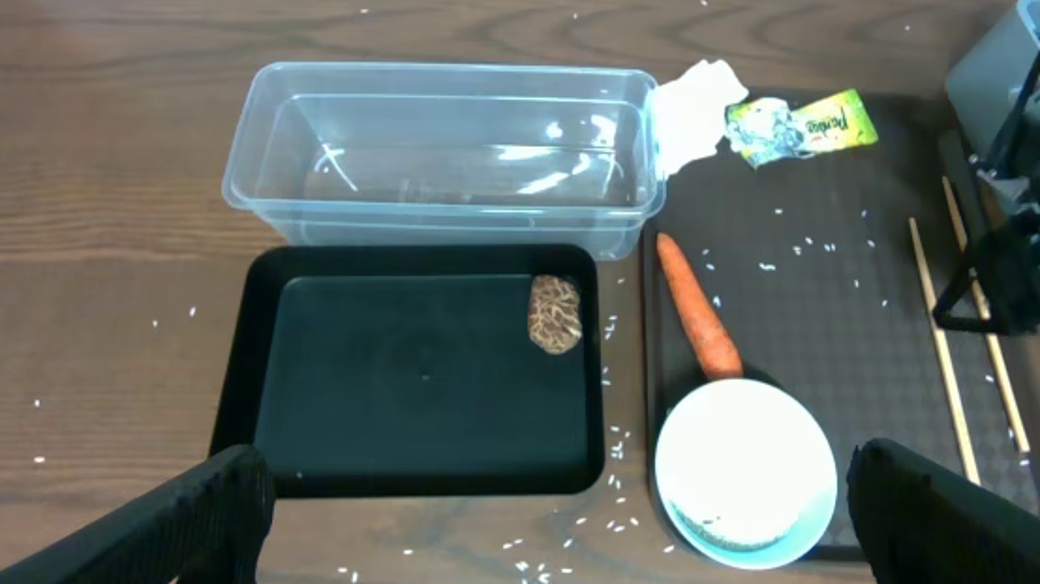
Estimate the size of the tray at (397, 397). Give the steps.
Actual size: about 27.5 cm
Edge pixels: (227, 373), (597, 370)
Size in the image = sqrt((597 - 227)^2 + (373 - 370)^2) = 370 px
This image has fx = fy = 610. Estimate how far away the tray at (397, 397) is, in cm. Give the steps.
Depth = focal length * actual size / size in the image = 610 * 27.5 / 370 = 45.3 cm
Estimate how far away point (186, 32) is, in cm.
62.9
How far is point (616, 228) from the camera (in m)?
0.454
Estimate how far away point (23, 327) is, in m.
0.492
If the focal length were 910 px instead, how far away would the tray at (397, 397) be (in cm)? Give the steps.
Depth = focal length * actual size / size in the image = 910 * 27.5 / 370 = 67.6 cm
